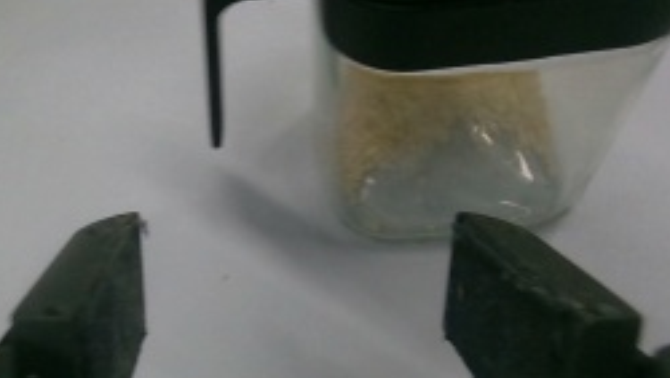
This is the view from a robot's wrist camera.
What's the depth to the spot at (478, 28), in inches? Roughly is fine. I'd say 4 inches.
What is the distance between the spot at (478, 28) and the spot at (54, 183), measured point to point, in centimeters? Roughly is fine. The distance is about 15 centimeters.
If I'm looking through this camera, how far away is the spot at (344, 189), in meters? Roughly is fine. Somewhere near 0.19 meters.
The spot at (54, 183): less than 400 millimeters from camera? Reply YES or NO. YES
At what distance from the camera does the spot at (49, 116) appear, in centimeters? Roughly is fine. About 21 centimeters from the camera.
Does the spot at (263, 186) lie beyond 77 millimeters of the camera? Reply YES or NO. YES
